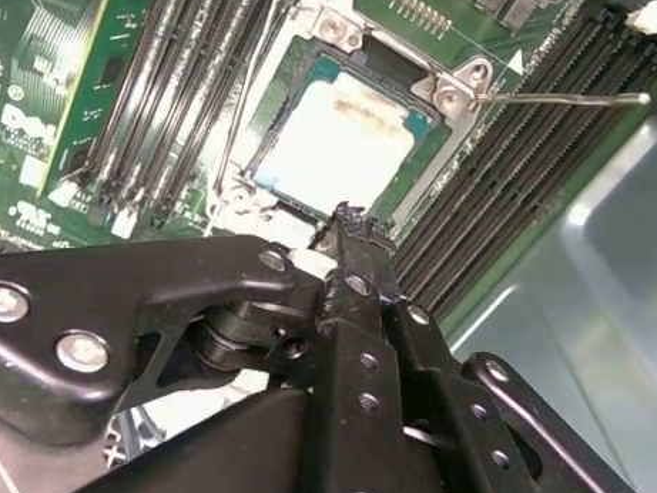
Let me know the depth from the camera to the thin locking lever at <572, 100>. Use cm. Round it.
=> That's 20 centimetres.
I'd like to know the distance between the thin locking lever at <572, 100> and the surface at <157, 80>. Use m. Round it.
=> About 0.14 metres, straight-line.
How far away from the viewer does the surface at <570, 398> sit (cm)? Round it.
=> I'd say 18 centimetres.
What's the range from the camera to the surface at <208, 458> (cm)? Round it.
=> The depth is 7 centimetres.
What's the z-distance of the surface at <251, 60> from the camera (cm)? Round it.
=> 19 centimetres.
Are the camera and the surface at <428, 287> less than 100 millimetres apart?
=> no
